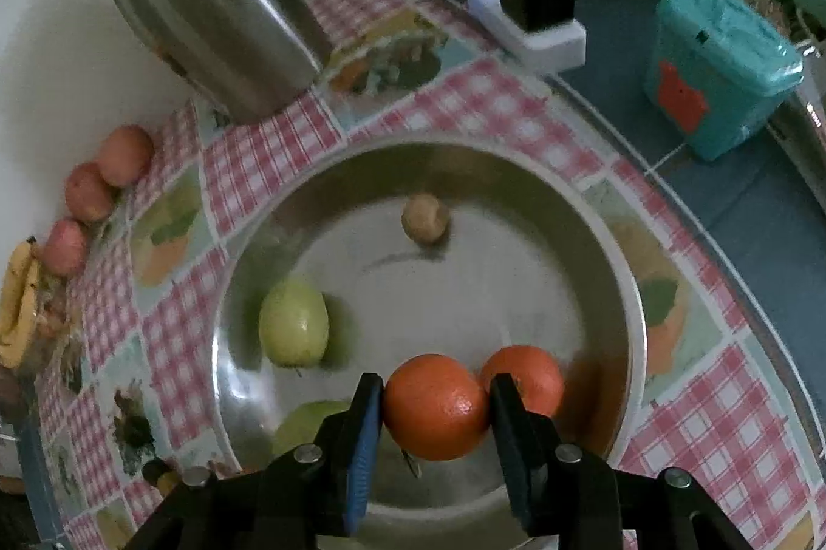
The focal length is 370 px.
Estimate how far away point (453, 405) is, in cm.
10.3
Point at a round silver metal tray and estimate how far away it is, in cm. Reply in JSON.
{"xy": [526, 267], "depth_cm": 18.9}
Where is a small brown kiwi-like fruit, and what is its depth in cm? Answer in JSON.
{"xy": [426, 218], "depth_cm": 19.2}
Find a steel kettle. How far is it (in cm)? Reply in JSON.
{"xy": [250, 53], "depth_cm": 21.9}
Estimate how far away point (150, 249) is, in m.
0.28
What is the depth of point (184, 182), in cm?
28.5
